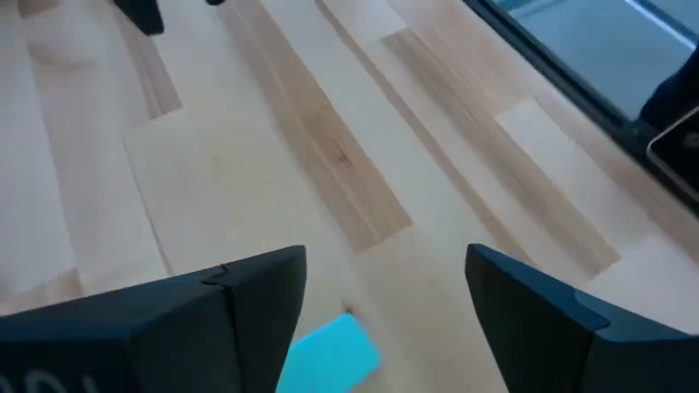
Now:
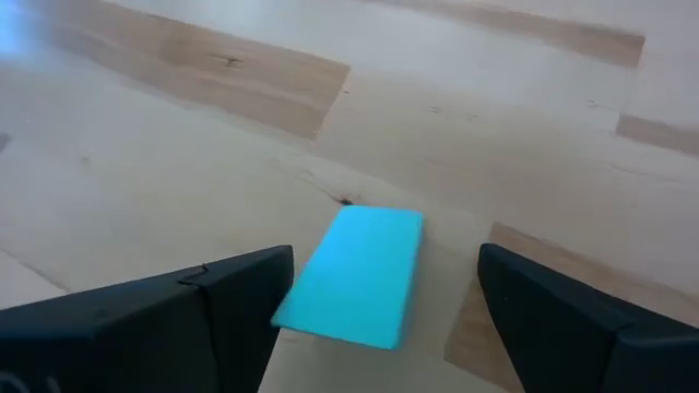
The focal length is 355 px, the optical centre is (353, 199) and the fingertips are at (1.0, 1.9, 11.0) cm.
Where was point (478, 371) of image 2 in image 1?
out of view
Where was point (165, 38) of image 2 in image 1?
[312, 107]
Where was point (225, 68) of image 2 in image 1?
[337, 160]
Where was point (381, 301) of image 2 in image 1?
out of view
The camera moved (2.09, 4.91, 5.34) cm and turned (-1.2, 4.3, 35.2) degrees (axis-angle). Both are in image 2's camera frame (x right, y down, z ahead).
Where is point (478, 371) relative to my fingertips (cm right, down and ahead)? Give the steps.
Same point in image 1: out of view, so can't triangulate
Depth by eye ≈ 10.3 cm
Right of the camera = (x - centre x) × depth / focal length = (478 - 353) × 10.3 / 355 = 3.6 cm
Down from the camera = (y - centre y) × depth / focal length = (371 - 199) × 10.3 / 355 = 5.0 cm
From the fingertips = (right, down, depth) - fingertips = (3.6, 5.0, 10.3) - (1.0, 1.9, 11.0) = (2.6, 3.1, -0.7) cm
If I closed now, would that point be between the fingertips? no
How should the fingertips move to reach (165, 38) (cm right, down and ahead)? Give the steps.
Same point in image 1: (312, 107)
Lens distortion: small
With the camera's turn undone = (312, 107) rotated by (1.2, -4.3, -35.2) degrees = (237, 147)
Parallax in y = 147 - 38 = 109 px
Pixels from centre = 147 - 199 = -52 px
Depth = (focal length × move down - pixels from centre × move ahead) / parallax = (355 × 4.91 - (-52) × 5.34) / 109 = (1743.05 - (-277.68)) / 109 = 2020.73 / 109 = 18.5 cm
Right of the camera ≈ -9.9 cm
Down from the camera ≈ -8.5 cm
From the fingertips = (right, down, depth) - fingertips = (-9.9, -8.5, 18.5) - (1.0, 1.9, 11.0) = (-10.9, -10.4, 7.5) cm
If I closed now, would that point be between the fingertips? no
